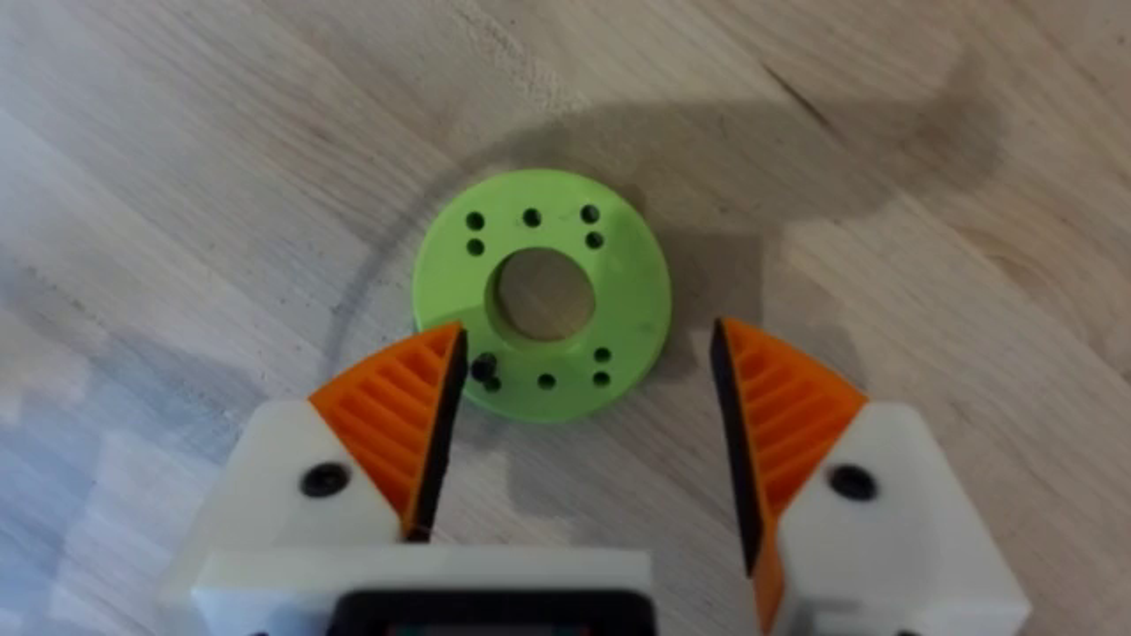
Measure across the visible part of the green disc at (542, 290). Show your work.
Real size ≈ 8.6 cm
Opposite edges: (471, 189), (618, 396)
Apparent size = √((618 - 471)² + (396 - 189)²) = 254 px
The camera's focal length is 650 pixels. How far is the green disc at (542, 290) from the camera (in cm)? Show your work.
Distance = focal length × real size / apparent size = 650 × 8.6 / 254 = 22.0 cm
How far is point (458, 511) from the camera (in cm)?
25.7
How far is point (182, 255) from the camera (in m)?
0.241
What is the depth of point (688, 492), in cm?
25.0
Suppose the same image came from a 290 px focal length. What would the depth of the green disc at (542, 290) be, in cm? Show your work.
Distance = focal length × real size / apparent size = 290 × 8.6 / 254 = 9.8 cm
